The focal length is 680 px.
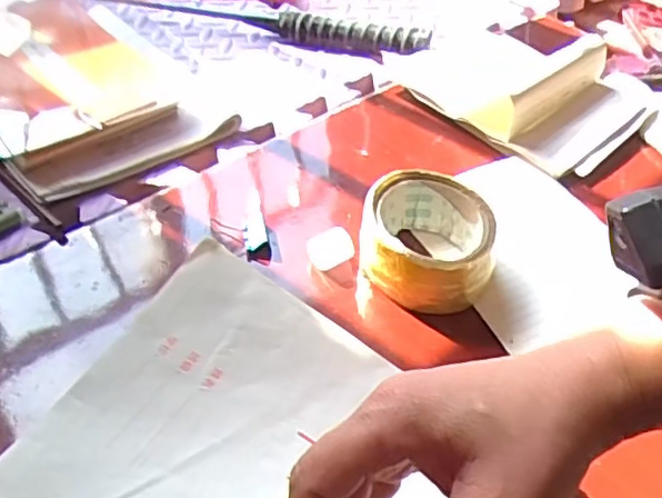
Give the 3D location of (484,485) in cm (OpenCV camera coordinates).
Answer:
(5.2, 8.0, 23.2)

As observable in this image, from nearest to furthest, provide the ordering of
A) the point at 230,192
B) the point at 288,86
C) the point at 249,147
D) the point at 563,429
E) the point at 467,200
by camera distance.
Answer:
the point at 563,429
the point at 467,200
the point at 230,192
the point at 249,147
the point at 288,86

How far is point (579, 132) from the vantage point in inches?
23.46

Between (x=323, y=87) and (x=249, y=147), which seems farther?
(x=323, y=87)

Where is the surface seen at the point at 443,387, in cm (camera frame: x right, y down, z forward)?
(4.1, 5.1, 25.0)

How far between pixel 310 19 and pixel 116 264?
356 millimetres

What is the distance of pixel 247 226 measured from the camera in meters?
0.52

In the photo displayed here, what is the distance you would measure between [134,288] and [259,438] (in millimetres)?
171

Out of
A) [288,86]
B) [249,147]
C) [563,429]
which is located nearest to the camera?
[563,429]

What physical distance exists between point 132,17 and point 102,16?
5.7 centimetres

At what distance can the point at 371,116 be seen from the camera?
63.7 cm

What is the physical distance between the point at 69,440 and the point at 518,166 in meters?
0.40

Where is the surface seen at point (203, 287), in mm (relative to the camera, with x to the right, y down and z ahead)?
(-80, 24, 426)

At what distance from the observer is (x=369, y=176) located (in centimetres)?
57.3

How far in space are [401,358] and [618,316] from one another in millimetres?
151

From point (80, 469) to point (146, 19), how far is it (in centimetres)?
55.5

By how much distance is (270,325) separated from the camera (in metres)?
0.42

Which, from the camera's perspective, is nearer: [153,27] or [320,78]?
[320,78]

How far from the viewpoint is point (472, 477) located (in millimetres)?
235

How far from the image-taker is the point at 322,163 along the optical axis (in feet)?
1.91

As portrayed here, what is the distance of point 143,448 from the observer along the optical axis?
37.7 centimetres

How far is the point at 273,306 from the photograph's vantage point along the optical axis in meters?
0.42

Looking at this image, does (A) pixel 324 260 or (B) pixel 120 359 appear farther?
(A) pixel 324 260
